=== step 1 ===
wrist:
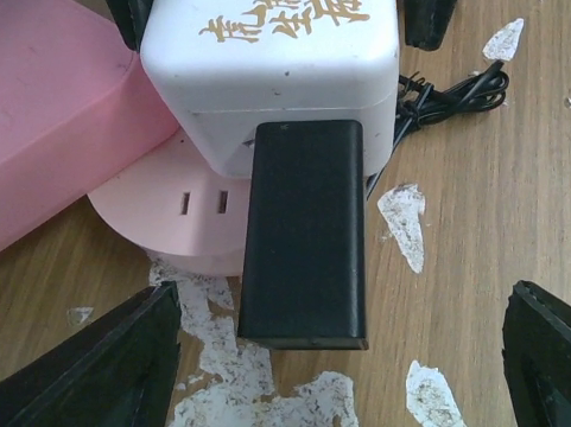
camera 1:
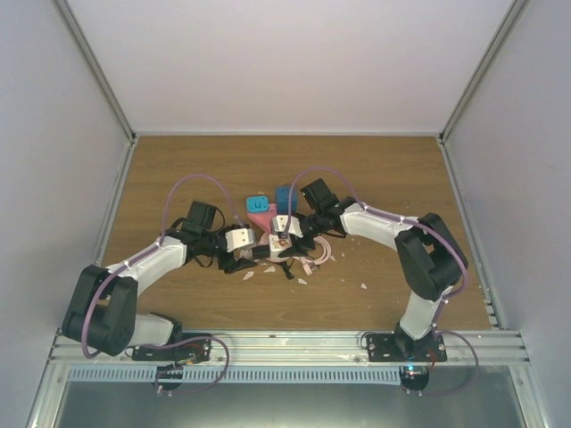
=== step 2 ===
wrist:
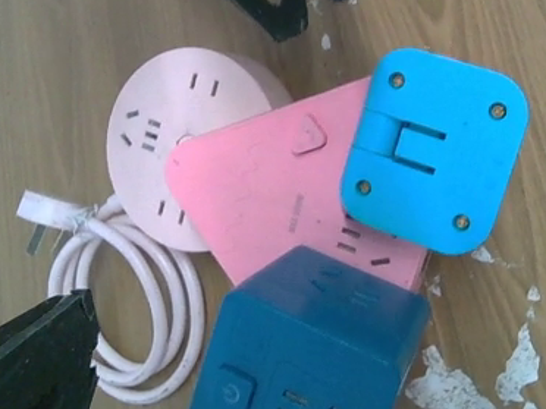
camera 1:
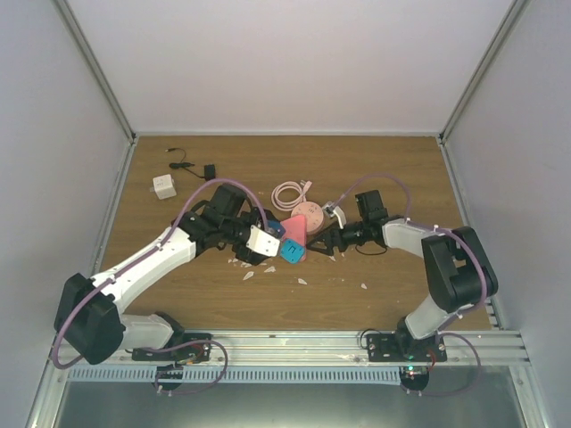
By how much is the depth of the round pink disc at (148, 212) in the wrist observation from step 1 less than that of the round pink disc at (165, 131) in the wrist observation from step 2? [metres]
0.138
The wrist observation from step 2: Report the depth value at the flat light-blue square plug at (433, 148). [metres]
0.198
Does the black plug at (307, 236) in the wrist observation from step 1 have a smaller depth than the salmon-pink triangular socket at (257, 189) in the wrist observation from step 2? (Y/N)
Y
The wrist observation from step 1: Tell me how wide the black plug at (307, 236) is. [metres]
0.024
